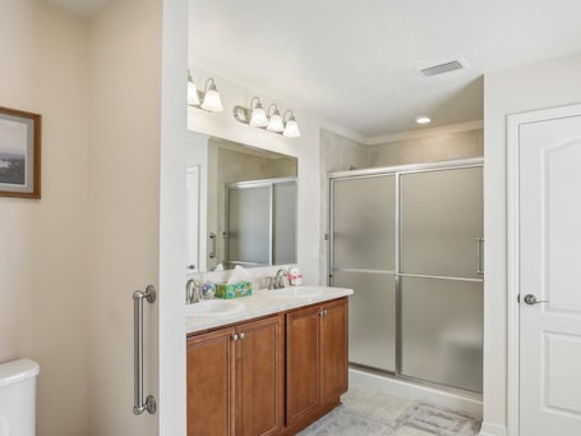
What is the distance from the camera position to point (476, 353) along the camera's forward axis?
2856 mm

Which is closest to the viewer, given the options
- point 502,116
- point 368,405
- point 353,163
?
point 502,116

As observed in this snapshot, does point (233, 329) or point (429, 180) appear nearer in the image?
point (233, 329)

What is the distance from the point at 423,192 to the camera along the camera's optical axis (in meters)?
3.21

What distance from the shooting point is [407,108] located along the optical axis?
332 centimetres

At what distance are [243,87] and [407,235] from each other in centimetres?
180

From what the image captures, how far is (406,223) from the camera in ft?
10.9

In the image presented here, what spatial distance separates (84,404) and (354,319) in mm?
2304

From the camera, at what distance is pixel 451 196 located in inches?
120

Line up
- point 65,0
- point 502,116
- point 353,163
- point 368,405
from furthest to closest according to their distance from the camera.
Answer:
1. point 353,163
2. point 368,405
3. point 502,116
4. point 65,0

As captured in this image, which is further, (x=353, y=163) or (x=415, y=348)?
(x=353, y=163)

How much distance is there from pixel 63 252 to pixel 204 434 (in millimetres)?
1152

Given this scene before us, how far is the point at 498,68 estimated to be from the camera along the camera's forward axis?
2466mm

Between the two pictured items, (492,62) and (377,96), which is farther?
(377,96)

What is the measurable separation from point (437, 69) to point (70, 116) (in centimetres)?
218

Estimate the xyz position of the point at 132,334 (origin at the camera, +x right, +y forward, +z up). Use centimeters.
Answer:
(-70, 178, -52)

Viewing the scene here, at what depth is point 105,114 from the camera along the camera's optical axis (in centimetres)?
204

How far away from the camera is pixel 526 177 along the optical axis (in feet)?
7.71

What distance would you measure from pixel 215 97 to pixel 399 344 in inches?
98.2

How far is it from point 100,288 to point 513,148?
8.35 ft

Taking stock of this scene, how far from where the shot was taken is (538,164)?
7.59 feet

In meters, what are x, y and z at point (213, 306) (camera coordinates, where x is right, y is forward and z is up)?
(-0.47, 2.47, -0.56)

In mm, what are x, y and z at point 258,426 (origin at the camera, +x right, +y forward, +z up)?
(-178, 2213, -1210)
